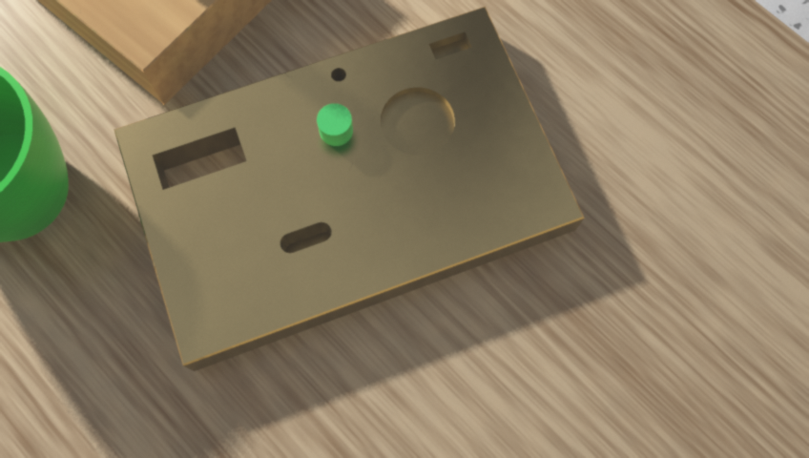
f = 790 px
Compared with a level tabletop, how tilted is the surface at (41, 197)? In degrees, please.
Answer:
82
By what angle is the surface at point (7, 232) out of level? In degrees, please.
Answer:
79
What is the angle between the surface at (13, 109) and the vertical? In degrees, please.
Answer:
11
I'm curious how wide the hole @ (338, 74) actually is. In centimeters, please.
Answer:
0.5
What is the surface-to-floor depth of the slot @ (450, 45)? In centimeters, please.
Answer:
0.5
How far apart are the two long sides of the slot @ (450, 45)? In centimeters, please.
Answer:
0.7
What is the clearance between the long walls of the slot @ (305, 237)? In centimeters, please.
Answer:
0.7
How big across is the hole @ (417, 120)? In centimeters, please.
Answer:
2.6
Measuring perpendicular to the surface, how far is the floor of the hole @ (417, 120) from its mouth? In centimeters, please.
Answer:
0.3
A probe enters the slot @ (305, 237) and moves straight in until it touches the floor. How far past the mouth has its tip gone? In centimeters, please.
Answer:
1.2
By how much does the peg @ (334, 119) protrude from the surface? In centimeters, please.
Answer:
0.9
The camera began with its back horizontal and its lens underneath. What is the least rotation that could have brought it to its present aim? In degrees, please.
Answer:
17
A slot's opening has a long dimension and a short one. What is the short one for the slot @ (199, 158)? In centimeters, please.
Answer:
1.4
